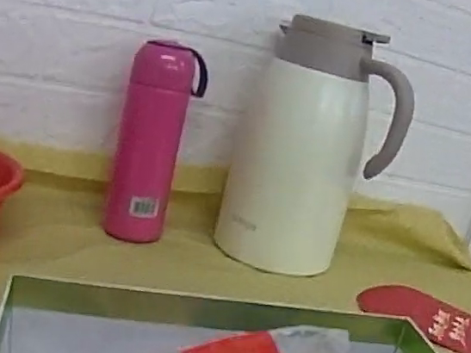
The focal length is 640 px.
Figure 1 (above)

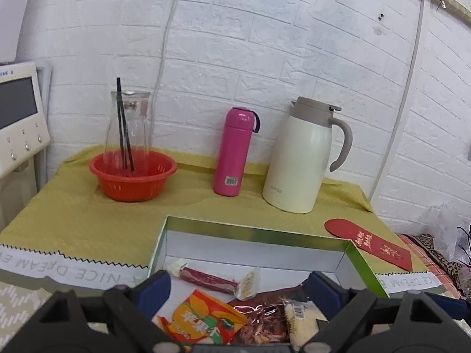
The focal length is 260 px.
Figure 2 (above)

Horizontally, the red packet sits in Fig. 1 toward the right.
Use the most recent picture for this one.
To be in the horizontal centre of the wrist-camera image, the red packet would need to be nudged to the left.
